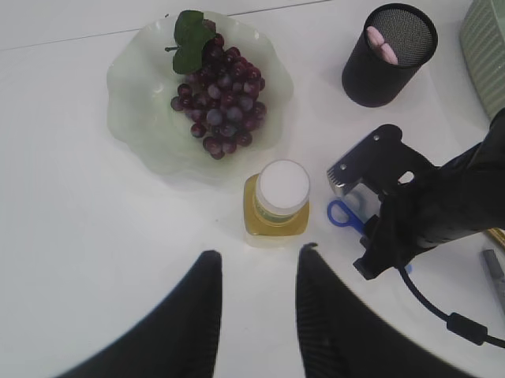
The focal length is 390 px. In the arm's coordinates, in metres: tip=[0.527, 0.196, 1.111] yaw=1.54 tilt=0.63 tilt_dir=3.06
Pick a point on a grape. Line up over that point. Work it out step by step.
Grape: pixel (215, 117)
Where the gripper would land: (244, 278)
Offset right in the image ~ -0.037 m
Offset up in the image ~ 0.174 m
Image right, in the arm's axes = (cos(yaw), sin(yaw)) = (cos(1.54), sin(1.54)) = (0.031, 1.000)
Image up, in the arm's axes = (-sin(yaw), cos(yaw)) = (-1.000, 0.031)
Move = offset right * image right + offset up * image up = -0.037 * (0.031, 1.000) + 0.174 * (-1.000, 0.031) = (-0.175, -0.032) m
Target = tip + move = (0.527, 0.196) + (-0.175, -0.032) = (0.352, 0.164) m
Length of the move = sqrt((-0.175)**2 + (-0.032)**2) = 0.178 m
Already lined up (within 0.02 m)? 0.178 >= 0.02, so no
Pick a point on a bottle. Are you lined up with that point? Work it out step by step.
Bottle: pixel (276, 193)
Where the gripper would land: (244, 278)
Offset right in the image ~ 0.019 m
Offset up in the image ~ 0.059 m
Image right, in the arm's axes = (cos(yaw), sin(yaw)) = (cos(1.54), sin(1.54)) = (0.031, 1.000)
Image up, in the arm's axes = (-sin(yaw), cos(yaw)) = (-1.000, 0.031)
Move = offset right * image right + offset up * image up = 0.019 * (0.031, 1.000) + 0.059 * (-1.000, 0.031) = (-0.058, 0.021) m
Target = tip + move = (0.527, 0.196) + (-0.058, 0.021) = (0.469, 0.217) m
Length of the move = sqrt((-0.058)**2 + 0.021**2) = 0.062 m
Lined up (within 0.02 m)? 0.062 >= 0.02, so no
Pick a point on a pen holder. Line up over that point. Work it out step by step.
Pen holder: pixel (372, 80)
Where the gripper would land: (244, 278)
Offset right in the image ~ 0.148 m
Offset up in the image ~ 0.229 m
Image right, in the arm's axes = (cos(yaw), sin(yaw)) = (cos(1.54), sin(1.54)) = (0.031, 1.000)
Image up, in the arm's axes = (-sin(yaw), cos(yaw)) = (-1.000, 0.031)
Move = offset right * image right + offset up * image up = 0.148 * (0.031, 1.000) + 0.229 * (-1.000, 0.031) = (-0.224, 0.155) m
Target = tip + move = (0.527, 0.196) + (-0.224, 0.155) = (0.303, 0.351) m
Length of the move = sqrt((-0.224)**2 + 0.155**2) = 0.272 m
Already lined up (within 0.02 m)? 0.272 >= 0.02, so no
